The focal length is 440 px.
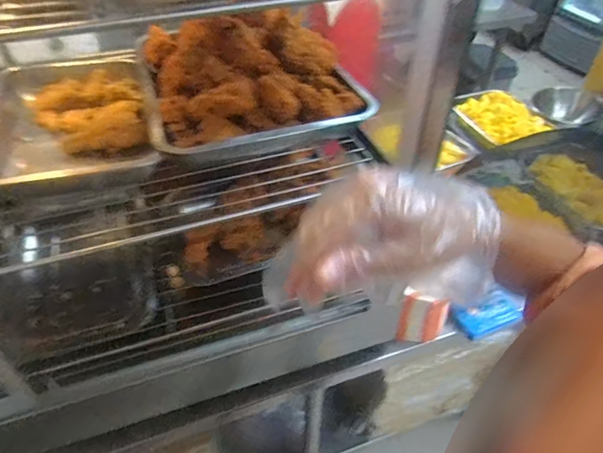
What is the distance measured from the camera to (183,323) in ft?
2.04

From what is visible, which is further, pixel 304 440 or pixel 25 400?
pixel 304 440

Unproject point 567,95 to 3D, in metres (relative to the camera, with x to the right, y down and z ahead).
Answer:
(0.874, -0.430, 1.433)

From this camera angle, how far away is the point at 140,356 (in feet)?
1.96

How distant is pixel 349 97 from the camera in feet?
1.89

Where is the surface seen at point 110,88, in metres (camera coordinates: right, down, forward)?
(-0.279, -0.201, 0.638)

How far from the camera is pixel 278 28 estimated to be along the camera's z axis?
1.945 feet

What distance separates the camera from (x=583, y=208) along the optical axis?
99.8cm

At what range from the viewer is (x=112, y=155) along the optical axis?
1.888 ft

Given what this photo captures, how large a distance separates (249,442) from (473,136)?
1.05 m

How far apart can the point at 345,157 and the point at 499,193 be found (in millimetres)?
580

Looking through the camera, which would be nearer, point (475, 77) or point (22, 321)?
point (22, 321)

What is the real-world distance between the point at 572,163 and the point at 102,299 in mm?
1110

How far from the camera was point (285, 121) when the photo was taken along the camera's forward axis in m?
0.56

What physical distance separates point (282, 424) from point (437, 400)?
42.7cm

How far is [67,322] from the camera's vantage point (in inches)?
23.71

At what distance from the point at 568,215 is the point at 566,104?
663mm

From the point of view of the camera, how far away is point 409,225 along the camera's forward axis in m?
0.26

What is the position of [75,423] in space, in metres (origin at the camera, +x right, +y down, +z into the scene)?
(-0.475, 0.413, 0.916)

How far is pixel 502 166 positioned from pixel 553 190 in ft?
0.42

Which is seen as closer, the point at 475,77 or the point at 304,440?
the point at 304,440

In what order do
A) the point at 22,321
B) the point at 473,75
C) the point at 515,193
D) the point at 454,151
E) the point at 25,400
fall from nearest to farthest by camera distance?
the point at 25,400, the point at 22,321, the point at 515,193, the point at 454,151, the point at 473,75

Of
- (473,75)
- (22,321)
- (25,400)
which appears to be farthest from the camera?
(473,75)
